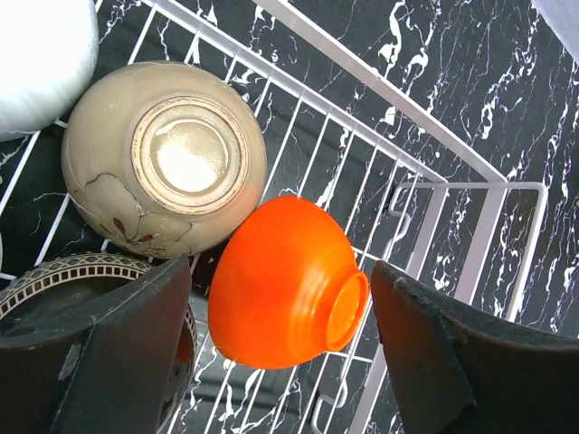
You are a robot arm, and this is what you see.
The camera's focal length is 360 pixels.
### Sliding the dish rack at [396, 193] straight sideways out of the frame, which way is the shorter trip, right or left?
Right.

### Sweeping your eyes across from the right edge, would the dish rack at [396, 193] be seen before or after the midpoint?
Before.

